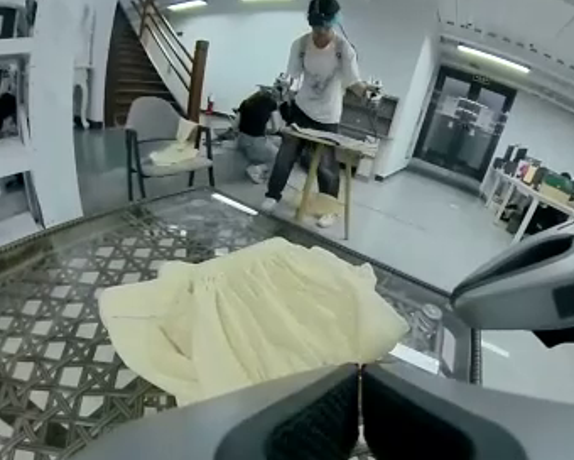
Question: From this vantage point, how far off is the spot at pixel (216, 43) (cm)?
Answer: Its depth is about 447.8 centimeters.

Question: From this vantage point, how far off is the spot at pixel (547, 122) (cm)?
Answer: It's 316.1 centimeters away.

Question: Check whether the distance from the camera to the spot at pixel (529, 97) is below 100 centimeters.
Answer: no

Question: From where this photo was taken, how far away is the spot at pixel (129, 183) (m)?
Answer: Estimated at 1.457 meters.

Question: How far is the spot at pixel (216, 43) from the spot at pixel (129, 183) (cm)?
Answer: Roughly 453.5 centimeters in a straight line.

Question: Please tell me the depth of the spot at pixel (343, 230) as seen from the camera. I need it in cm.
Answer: I'd estimate 206.2 centimeters.

